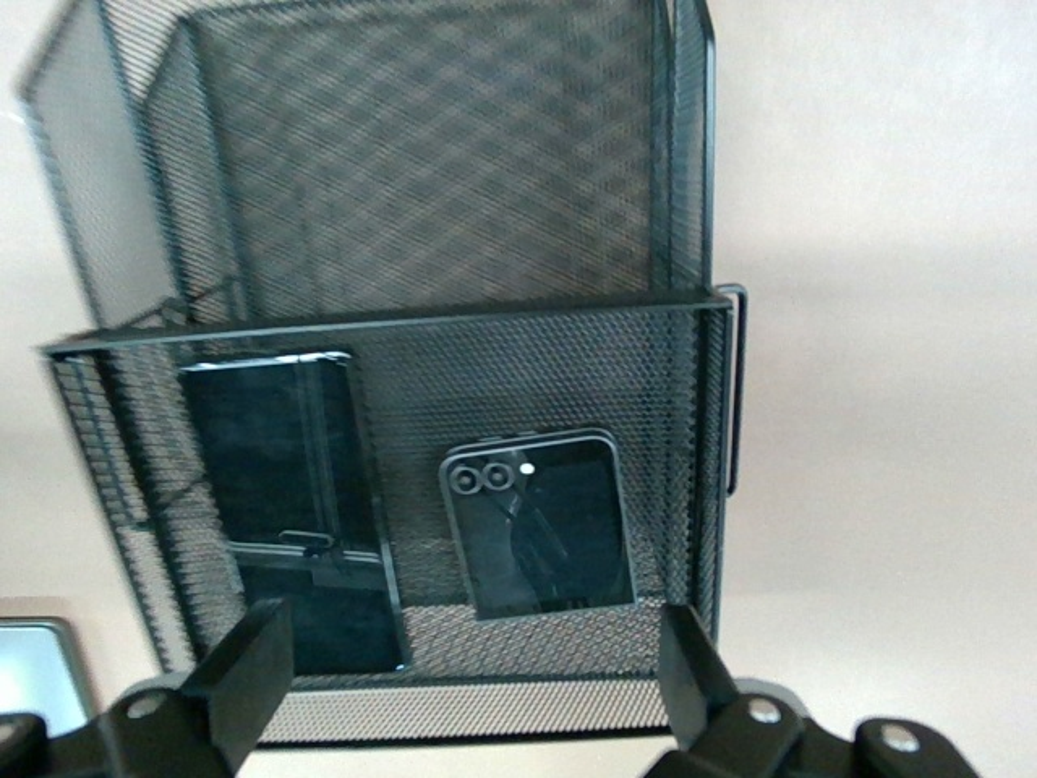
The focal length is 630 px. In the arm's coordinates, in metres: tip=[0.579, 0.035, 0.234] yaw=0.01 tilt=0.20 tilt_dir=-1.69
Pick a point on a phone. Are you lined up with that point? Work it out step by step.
Phone: at (535, 501)
Going straight down, the gripper lands at: (500, 457)
Gap right in the image ≈ 0.015 m
Gap up in the image ≈ -0.020 m
Image right, in the arm's axes = (cos(yaw), sin(yaw)) = (cos(0.01), sin(0.01)) = (1.000, 0.010)
Image up, in the arm's axes = (-sin(yaw), cos(yaw)) = (-0.010, 1.000)
Move = gap right × image right + gap up × image up = 0.015 × (1.000, 0.010) + (-0.020) × (-0.010, 1.000) = (0.015, -0.020) m
Target = tip + move = (0.579, 0.035) + (0.015, -0.020) = (0.594, 0.015) m
Length of the move = √(0.015² + (-0.020)²) = 0.025 m
Lined up (within 0.02 m)? 0.025 ≥ 0.02, so no
